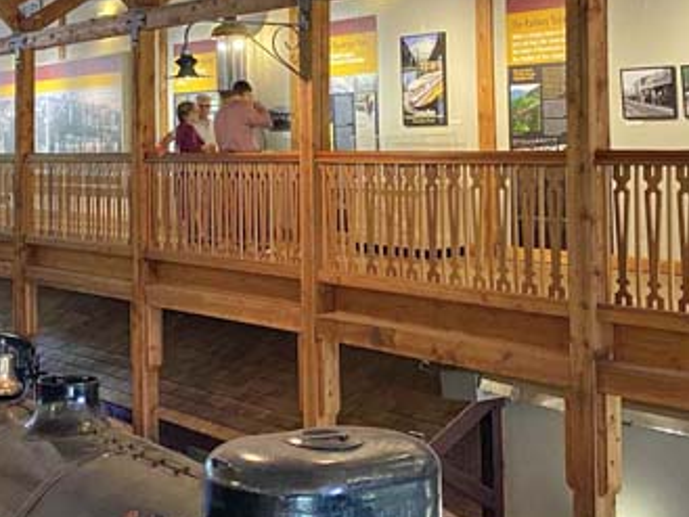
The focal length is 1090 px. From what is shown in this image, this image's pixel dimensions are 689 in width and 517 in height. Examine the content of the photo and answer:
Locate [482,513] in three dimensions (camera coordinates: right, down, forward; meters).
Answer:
(0.96, 1.82, 8.11)

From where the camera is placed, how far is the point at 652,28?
8.75 m

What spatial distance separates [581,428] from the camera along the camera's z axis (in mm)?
6889

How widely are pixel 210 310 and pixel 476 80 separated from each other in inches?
120

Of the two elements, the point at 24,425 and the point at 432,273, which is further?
the point at 432,273

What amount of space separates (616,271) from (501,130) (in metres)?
2.99

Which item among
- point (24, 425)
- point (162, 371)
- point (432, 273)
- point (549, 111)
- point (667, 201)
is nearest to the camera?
point (24, 425)

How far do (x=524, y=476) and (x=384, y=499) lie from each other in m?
6.52

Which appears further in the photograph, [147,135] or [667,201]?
[147,135]

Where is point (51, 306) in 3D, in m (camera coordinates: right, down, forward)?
(-3.74, 0.62, 13.64)

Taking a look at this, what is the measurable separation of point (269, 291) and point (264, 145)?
2811 millimetres

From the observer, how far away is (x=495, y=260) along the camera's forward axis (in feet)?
27.2

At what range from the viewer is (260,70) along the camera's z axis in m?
11.5

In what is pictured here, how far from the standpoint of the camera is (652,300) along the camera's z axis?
6585mm

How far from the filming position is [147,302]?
1011 cm

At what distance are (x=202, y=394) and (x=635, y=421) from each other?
14.6 ft

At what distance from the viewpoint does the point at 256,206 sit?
9030 millimetres

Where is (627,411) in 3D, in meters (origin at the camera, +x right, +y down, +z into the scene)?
(1.73, 0.95, 7.24)

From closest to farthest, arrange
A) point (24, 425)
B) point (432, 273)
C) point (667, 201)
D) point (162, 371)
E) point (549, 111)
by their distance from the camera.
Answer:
point (24, 425) → point (667, 201) → point (432, 273) → point (549, 111) → point (162, 371)

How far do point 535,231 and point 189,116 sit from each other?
4.01 meters

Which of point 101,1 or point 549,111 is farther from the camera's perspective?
point 101,1

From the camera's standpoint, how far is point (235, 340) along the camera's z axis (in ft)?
38.0

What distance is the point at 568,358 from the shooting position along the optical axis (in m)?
6.94
